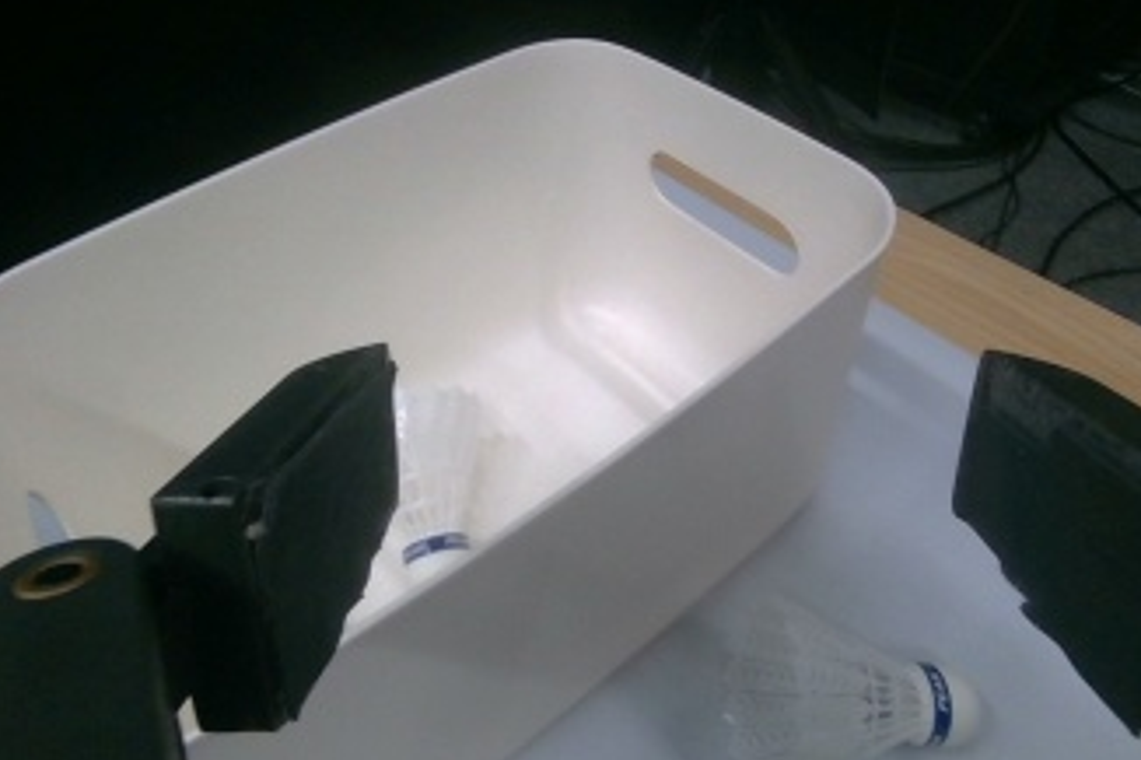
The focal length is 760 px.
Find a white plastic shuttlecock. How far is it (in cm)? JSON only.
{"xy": [831, 702], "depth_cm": 22.9}
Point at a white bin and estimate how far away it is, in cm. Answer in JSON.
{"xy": [460, 229], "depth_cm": 34.0}
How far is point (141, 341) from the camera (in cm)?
27.5
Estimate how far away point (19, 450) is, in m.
0.240
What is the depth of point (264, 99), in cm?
106.0
